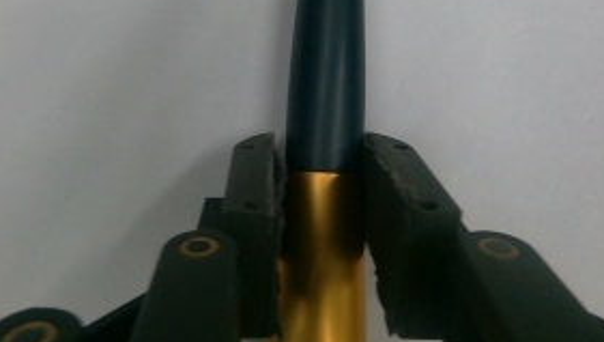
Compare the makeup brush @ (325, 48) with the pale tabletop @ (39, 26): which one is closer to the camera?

The makeup brush.

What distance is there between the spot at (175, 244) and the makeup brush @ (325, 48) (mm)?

Around 46 mm.

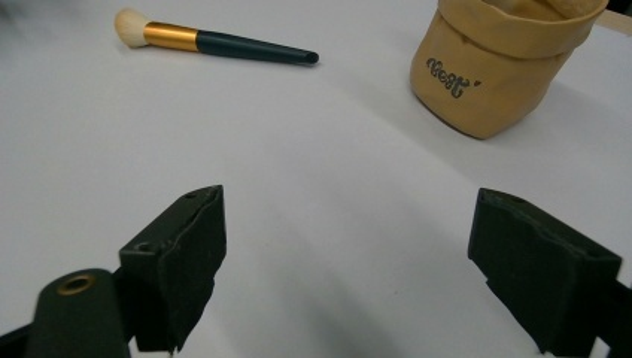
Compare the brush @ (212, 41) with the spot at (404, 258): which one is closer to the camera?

The spot at (404, 258).

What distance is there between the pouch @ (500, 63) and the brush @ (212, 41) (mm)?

Around 205 mm.

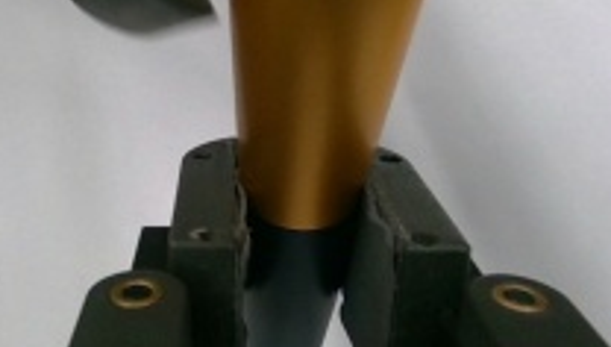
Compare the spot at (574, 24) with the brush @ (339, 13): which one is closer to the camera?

The brush @ (339, 13).

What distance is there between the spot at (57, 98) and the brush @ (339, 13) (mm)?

Around 195 mm.

